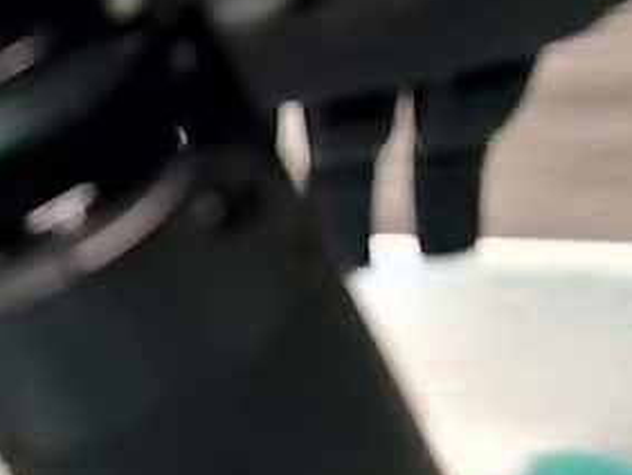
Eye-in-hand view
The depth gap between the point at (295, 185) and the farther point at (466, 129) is 0.056 m.
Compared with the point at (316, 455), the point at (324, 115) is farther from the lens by 0.045 m.
